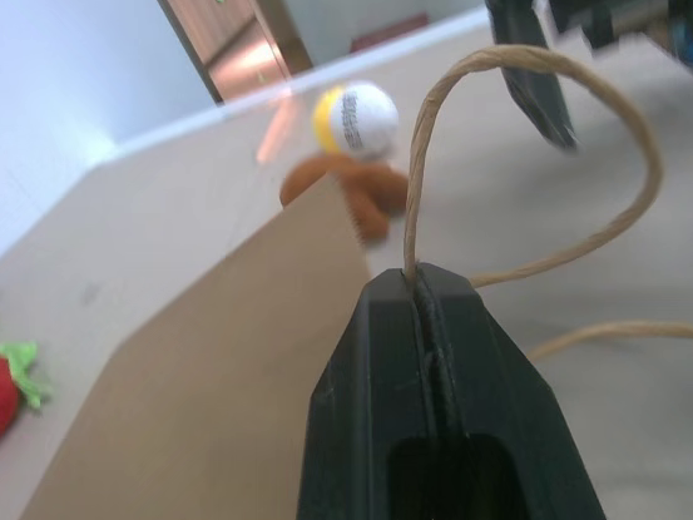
Q: For the spot at (26, 172) and the spot at (410, 347), whose distance to the camera is larger?
A: spot at (26, 172)
Q: Find the distance between the spot at (397, 273) and the camera. (in centimeters) A rough figure will do.
A: 9
Q: Camera-to-spot at (92, 290) range in centimeters? A rough figure will do.
A: 48
Q: I'm wondering how far the spot at (26, 172) is from the spot at (48, 391). (in centimeters) A rough figure will do.
A: 50
